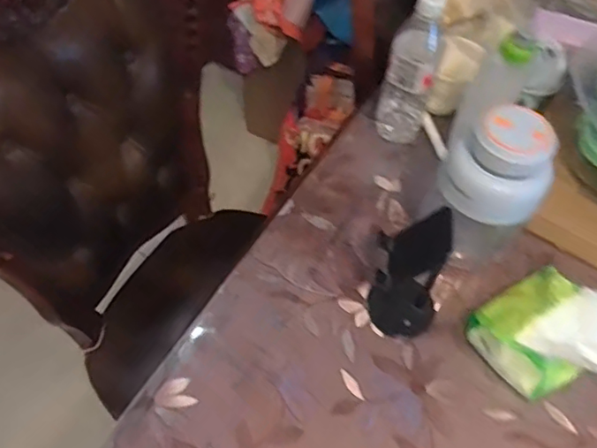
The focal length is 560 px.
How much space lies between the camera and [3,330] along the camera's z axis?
1.522 metres

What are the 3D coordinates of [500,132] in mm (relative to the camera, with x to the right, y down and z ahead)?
(209, -96, 591)

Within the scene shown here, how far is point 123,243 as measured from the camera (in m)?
0.971

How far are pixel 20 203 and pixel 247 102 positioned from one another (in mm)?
1043

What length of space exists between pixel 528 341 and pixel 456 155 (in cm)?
21.0

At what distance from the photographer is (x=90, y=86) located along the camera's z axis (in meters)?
0.731

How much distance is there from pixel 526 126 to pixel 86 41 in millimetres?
546

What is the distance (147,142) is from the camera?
2.876 feet

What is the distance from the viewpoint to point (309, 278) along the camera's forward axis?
686mm

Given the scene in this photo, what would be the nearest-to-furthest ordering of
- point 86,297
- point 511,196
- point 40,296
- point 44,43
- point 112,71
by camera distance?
point 511,196, point 44,43, point 112,71, point 40,296, point 86,297

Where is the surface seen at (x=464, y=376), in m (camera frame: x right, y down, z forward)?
(0.185, 0.171, 0.639)

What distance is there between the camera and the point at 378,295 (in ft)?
2.221

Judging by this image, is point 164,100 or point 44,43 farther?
point 164,100

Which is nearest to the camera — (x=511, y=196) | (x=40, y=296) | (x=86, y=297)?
(x=511, y=196)

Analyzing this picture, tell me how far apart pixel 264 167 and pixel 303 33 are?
2.545 ft

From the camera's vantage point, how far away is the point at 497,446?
60.1 centimetres

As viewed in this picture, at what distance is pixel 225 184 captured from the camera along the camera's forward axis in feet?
6.725

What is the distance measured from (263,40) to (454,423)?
1058 millimetres

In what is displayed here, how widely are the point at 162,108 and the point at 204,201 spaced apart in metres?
0.299

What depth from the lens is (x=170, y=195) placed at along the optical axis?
102.6 centimetres

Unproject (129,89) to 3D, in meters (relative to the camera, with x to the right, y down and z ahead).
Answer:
(-0.242, -0.192, 0.776)

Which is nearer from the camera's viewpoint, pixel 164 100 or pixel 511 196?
pixel 511 196
